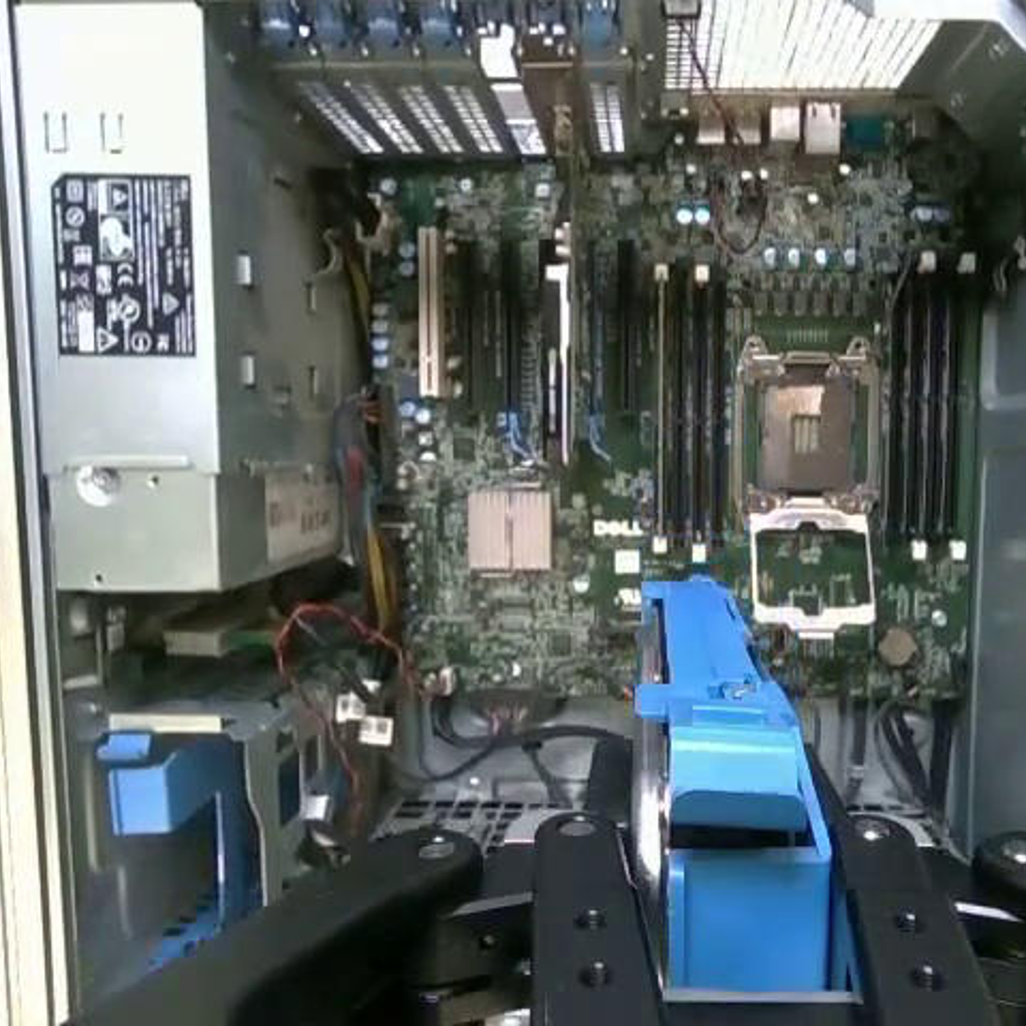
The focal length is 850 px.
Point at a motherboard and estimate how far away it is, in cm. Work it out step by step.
Location: (687, 362)
Edge pixels: (382, 436), (974, 413)
Size in the image = √((974 - 382)² + (436 - 413)²) = 592 px
Actual size ≈ 31.2 cm
Distance from the camera = focal length × actual size / size in the image = 850 × 31.2 / 592 = 44.8 cm
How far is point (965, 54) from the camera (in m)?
0.339
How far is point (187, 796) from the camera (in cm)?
33.9
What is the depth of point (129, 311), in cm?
30.1
